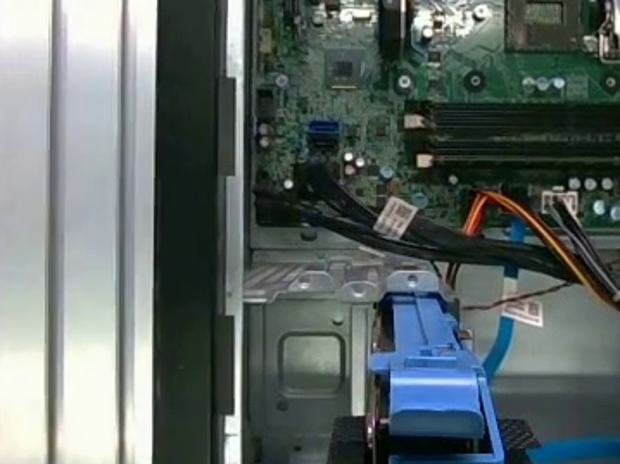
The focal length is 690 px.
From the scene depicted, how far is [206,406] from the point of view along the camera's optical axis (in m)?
0.220

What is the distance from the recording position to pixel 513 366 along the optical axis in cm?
38.6

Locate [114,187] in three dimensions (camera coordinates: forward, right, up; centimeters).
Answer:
(40.2, -11.0, 2.6)

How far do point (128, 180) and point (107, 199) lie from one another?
0.052ft

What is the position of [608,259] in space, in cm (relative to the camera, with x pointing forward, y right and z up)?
(36.7, 16.6, -1.6)

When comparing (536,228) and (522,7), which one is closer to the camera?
(536,228)

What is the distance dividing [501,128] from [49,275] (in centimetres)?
26.7

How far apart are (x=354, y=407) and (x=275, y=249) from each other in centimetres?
9.9

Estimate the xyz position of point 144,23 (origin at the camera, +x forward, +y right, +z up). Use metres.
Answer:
(0.399, -0.095, 0.121)

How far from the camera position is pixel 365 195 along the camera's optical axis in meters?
0.368

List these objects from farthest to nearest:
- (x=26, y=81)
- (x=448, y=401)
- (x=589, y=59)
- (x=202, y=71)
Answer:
(x=26, y=81) > (x=589, y=59) > (x=202, y=71) > (x=448, y=401)

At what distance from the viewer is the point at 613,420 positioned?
15.02 inches

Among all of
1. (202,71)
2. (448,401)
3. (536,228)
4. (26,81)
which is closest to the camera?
(448,401)

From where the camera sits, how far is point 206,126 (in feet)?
0.713

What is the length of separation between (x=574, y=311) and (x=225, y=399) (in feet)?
0.777

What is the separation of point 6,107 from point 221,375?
26.1 centimetres

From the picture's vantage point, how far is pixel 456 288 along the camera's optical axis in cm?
32.9

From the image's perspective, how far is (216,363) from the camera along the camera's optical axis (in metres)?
0.224

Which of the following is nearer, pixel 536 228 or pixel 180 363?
pixel 180 363

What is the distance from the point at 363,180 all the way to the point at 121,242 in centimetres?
14.3

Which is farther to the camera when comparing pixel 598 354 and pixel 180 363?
pixel 598 354

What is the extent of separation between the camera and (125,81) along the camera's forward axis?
400 millimetres

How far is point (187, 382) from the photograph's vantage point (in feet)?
0.723
